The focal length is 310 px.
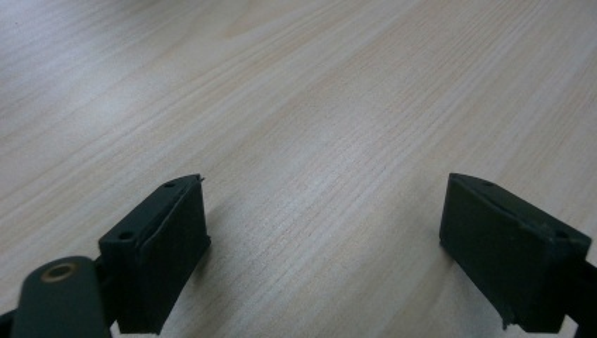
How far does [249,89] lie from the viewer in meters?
0.137

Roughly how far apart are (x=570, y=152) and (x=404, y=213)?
7.6 cm

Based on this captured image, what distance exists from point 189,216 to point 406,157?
8.4cm

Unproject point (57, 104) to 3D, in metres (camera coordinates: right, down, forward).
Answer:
(-0.105, -0.028, 0.131)

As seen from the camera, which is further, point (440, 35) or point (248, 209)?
point (440, 35)

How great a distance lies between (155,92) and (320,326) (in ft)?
0.381

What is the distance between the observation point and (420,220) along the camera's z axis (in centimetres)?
10.8

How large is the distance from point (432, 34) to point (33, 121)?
189 millimetres

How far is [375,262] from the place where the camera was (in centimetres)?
10.1

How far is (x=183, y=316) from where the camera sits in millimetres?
93

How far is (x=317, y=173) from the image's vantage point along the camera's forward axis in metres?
0.117

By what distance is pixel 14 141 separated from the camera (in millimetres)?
122

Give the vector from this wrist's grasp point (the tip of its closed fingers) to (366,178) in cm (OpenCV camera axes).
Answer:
(1.6, -0.4, 0.2)

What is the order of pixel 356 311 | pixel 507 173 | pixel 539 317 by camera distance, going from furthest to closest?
pixel 507 173
pixel 356 311
pixel 539 317

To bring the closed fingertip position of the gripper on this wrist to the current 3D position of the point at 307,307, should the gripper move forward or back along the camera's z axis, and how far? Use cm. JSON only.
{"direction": "back", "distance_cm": 1.9}

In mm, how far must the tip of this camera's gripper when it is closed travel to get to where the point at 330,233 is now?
17

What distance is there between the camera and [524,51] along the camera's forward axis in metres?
0.151

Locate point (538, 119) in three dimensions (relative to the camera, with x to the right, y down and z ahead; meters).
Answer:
(0.103, -0.022, 0.130)

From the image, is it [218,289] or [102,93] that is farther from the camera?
[102,93]

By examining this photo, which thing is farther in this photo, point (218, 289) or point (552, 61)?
point (552, 61)

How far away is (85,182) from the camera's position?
0.114 metres

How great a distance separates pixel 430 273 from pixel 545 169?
0.217 feet

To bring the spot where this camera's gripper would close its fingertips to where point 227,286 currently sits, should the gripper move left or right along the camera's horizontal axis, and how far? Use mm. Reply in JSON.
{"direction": "left", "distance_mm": 32}

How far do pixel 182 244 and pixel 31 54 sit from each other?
0.144 m

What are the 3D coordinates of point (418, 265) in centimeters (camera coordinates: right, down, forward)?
(4.0, 3.2, 10.1)

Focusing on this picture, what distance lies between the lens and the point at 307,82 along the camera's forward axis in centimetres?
13.9

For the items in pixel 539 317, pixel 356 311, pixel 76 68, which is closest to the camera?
pixel 539 317
